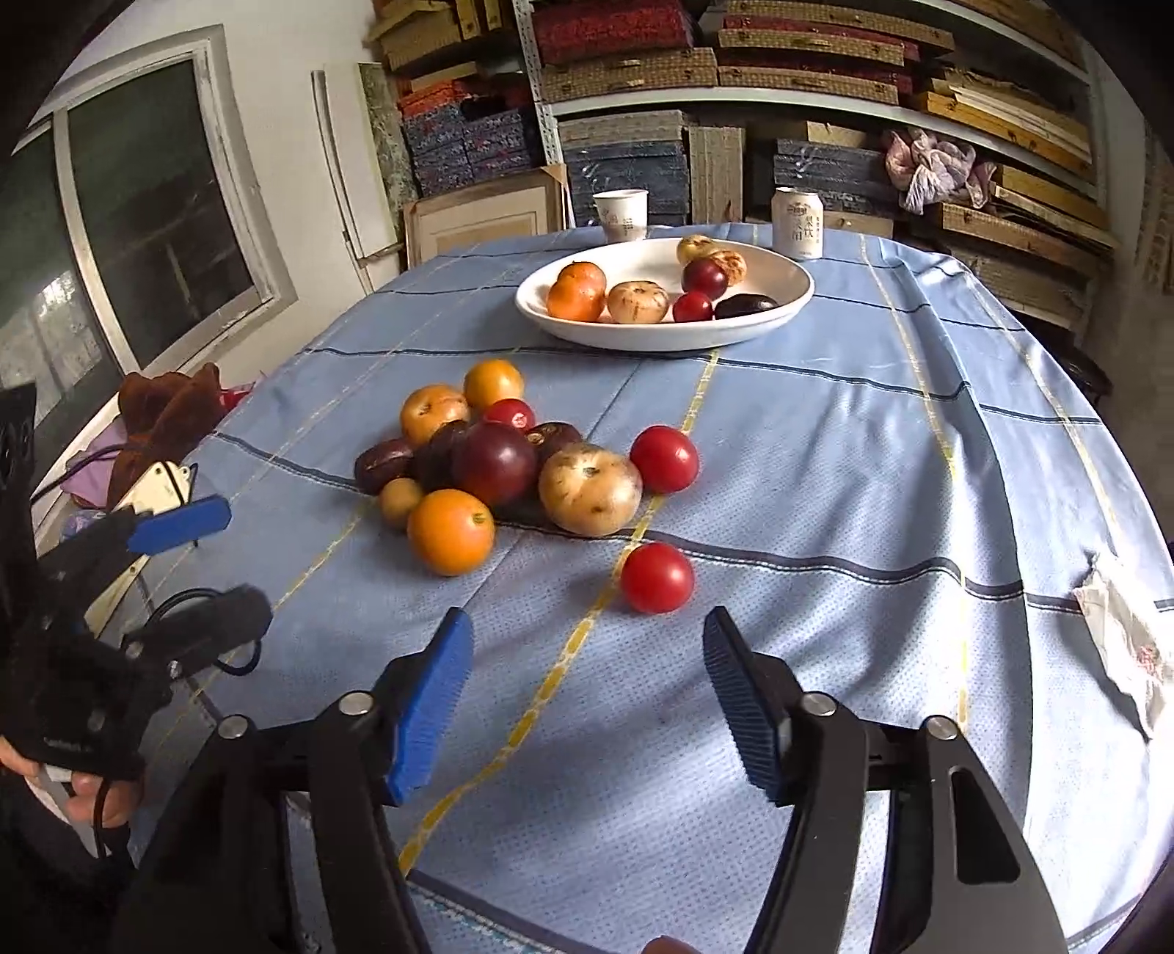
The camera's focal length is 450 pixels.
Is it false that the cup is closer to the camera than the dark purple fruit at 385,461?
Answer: Yes.
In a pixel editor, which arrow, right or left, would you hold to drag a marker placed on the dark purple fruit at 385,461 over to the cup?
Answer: Right.
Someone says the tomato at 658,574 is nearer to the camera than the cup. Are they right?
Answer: Yes.
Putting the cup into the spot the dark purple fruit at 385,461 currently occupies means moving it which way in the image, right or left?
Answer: Left.
